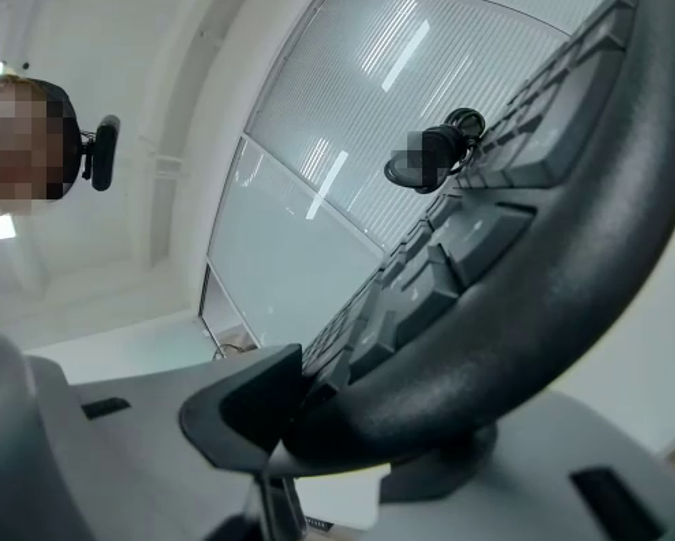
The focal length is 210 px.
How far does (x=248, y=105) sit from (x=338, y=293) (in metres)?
1.29

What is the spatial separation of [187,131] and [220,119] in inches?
32.62

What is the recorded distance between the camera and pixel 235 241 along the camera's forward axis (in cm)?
134.0

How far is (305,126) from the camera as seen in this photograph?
86.1 cm

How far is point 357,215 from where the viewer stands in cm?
79.7

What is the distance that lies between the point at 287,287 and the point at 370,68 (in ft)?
3.66

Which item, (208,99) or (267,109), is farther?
(208,99)

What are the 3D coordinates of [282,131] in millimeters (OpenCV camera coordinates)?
(-300, -740, 951)

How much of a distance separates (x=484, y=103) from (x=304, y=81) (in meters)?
0.86

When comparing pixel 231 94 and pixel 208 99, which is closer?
pixel 231 94

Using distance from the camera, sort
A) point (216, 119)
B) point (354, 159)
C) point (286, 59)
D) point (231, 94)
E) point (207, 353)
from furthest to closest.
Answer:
point (207, 353), point (216, 119), point (231, 94), point (286, 59), point (354, 159)

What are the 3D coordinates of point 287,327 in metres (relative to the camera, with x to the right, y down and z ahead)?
(-0.285, 0.329, 1.168)

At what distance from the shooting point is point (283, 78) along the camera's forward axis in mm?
885

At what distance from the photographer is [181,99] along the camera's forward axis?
1329 millimetres

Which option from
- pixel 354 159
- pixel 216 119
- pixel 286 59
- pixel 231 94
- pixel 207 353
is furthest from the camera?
pixel 207 353

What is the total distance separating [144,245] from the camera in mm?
1980

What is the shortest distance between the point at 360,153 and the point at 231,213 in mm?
1024

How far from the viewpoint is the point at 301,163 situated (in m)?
0.91

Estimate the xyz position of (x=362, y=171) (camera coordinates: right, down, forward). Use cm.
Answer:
(9.9, -38.4, 74.7)

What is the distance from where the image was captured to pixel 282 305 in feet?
3.81

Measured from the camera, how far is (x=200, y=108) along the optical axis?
1442 mm

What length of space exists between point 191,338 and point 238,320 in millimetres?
886

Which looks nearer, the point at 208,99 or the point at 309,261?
the point at 309,261
